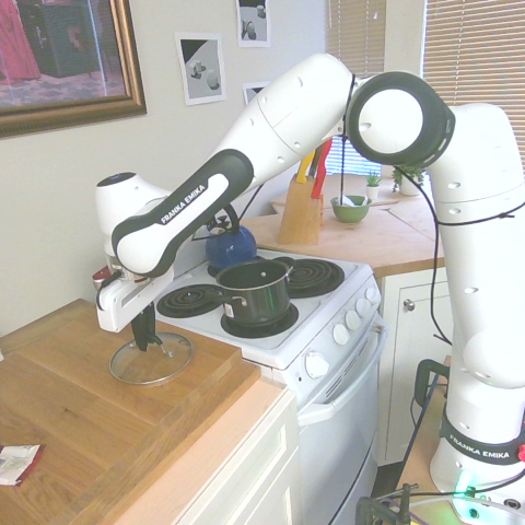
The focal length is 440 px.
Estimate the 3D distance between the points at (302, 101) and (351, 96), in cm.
6.4
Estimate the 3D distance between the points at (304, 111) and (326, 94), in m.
0.033
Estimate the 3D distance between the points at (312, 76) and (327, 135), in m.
0.081
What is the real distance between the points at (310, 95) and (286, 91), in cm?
3.4
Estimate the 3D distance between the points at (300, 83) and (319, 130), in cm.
6.5
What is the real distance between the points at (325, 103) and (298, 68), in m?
0.061
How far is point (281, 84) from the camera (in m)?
0.580
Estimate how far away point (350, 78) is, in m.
0.564
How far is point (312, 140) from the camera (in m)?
0.598
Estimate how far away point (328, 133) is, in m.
0.602
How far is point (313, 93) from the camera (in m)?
0.559
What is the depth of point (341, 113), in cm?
57.8
